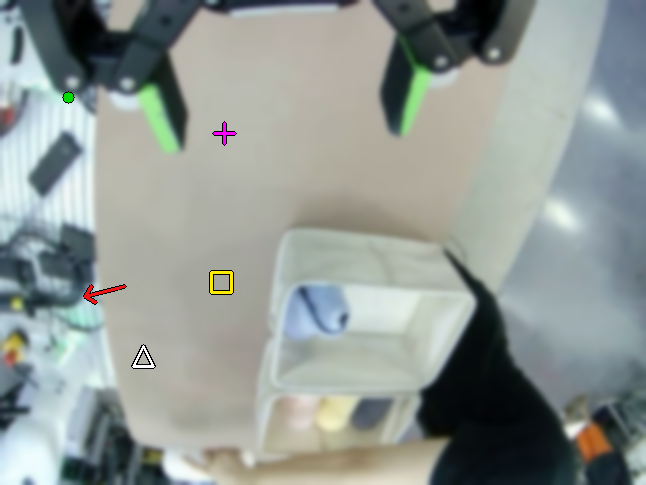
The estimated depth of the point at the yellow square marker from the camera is 23.8 inches.
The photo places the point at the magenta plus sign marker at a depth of 19.2 inches.
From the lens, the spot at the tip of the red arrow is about 29.6 inches away.
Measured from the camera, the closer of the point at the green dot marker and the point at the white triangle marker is the point at the green dot marker.
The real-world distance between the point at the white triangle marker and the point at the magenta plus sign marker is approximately 19.4 inches.
